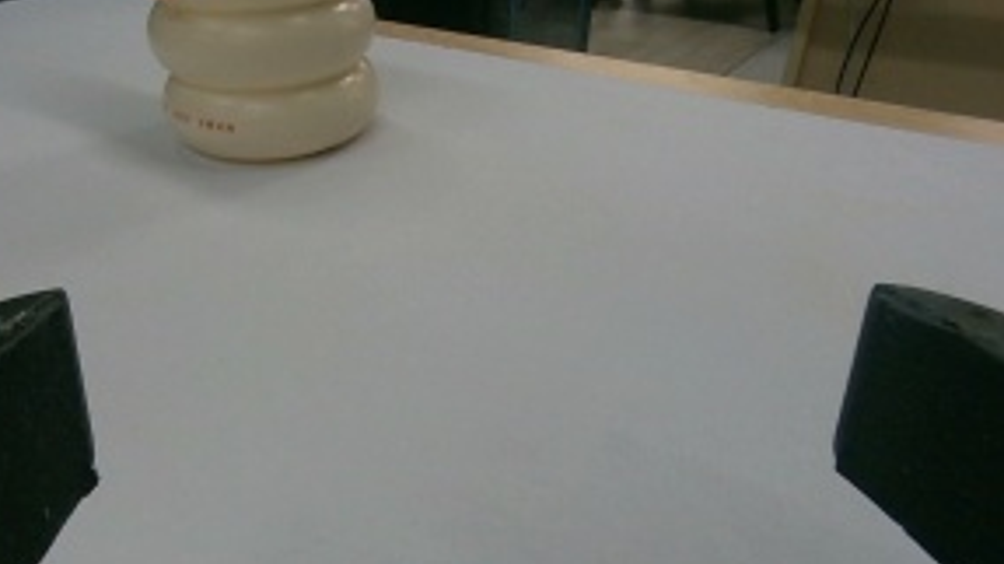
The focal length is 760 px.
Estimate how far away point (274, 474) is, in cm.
19.0
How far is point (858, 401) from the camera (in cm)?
8.9
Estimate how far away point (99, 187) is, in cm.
33.3
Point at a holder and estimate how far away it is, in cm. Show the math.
Pixel: (264, 33)
Edge pixels: (148, 35), (369, 35)
Span in pixels = 369 - 148 = 221 px
True span: about 9.5 cm
Depth = focal length * true span / span in pixels = 760 * 9.5 / 221 = 32.7 cm
